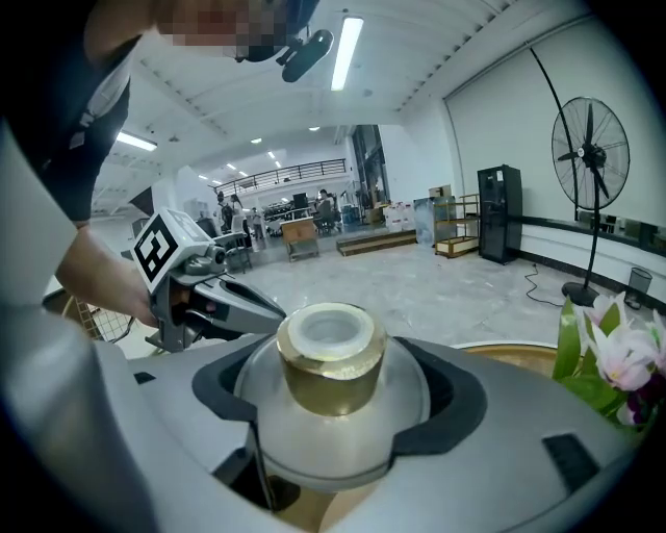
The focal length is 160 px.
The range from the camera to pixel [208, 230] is 3.17 metres.
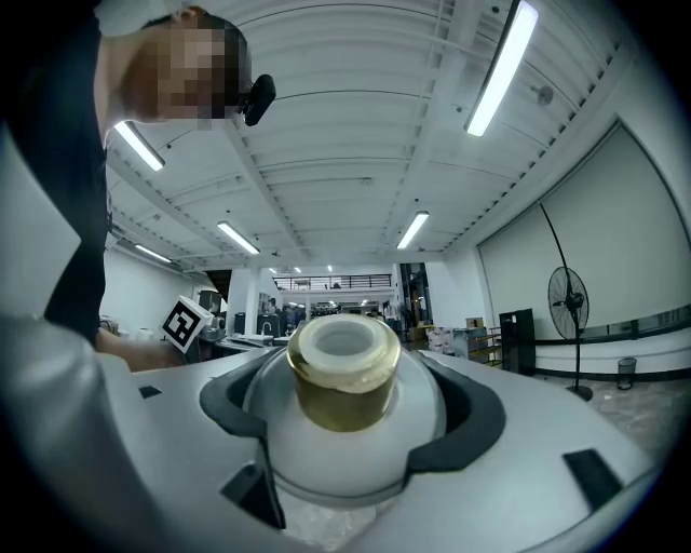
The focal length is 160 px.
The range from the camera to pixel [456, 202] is 2.34 metres.
